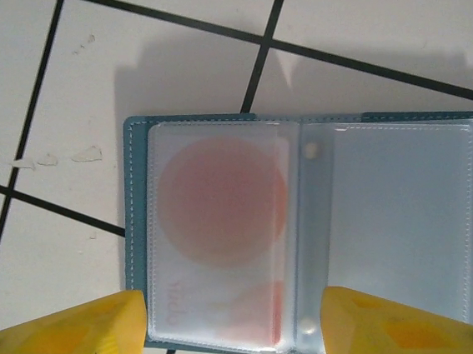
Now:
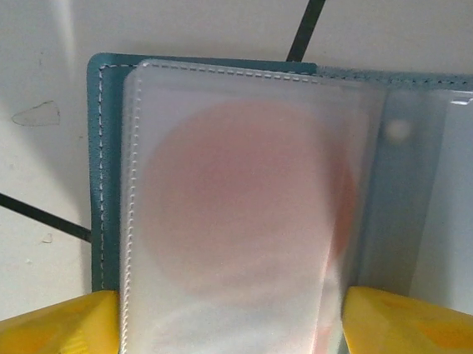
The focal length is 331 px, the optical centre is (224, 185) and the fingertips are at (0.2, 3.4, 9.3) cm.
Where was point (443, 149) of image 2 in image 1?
[334, 158]
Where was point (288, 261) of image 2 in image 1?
[248, 237]
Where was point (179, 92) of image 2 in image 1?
[176, 136]
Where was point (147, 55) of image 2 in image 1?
[157, 115]
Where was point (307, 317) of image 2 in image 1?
[265, 274]
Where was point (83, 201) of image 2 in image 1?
[117, 208]
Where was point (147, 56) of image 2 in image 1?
[157, 116]
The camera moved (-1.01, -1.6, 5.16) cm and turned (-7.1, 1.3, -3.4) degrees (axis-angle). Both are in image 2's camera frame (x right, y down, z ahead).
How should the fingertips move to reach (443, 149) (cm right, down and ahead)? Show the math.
Same point in image 1: (334, 158)
Lens distortion: small
Corrected for the turn = (334, 158) rotated by (7.1, -1.3, 3.4) degrees = (330, 123)
Disparity in x = 330 - 443 = -113 px
Pixels from centre = 330 - 224 = 106 px
Depth = (focal length * move right - pixels from centre * move ahead) / disparity = (331 * (-1.01) - 106 * 5.16) / (-113) = (-334.31 - 546.96) / (-113) = -881.27 / (-113) = 7.8 cm
Right of the camera = (x - centre x) * depth / focal length = (443 - 224) * 7.8 / 331 = 5.2 cm
Down from the camera = (y - centre y) * depth / focal length = (149 - 185) * 7.8 / 331 = -0.8 cm
Offset = (right, down, depth) - fingertips = (5.2, -0.8, 7.8) - (0.2, 3.4, 9.3) = (5.0, -4.2, -1.5) cm
Between the fingers? no
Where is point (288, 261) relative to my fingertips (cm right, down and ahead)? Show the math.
Same point in image 1: (248, 237)
Lens distortion: small
Corrected for the turn = (248, 237) rotated by (7.1, -1.3, 3.4) degrees = (238, 197)
Disparity in y = 197 - 261 = -64 px
Pixels from centre = 197 - 185 = 12 px
Depth = (focal length * move down - pixels from centre * move ahead) / disparity = (331 * (-1.6) - 12 * 5.16) / (-64) = (-529.6 - 61.92) / (-64) = -591.52 / (-64) = 9.2 cm
Right of the camera = (x - centre x) * depth / focal length = (288 - 224) * 9.2 / 331 = 1.8 cm
Down from the camera = (y - centre y) * depth / focal length = (261 - 185) * 9.2 / 331 = 2.1 cm
Offset = (right, down, depth) - fingertips = (1.8, 2.1, 9.2) - (0.2, 3.4, 9.3) = (1.6, -1.3, -0.1) cm
Between the fingers? maybe
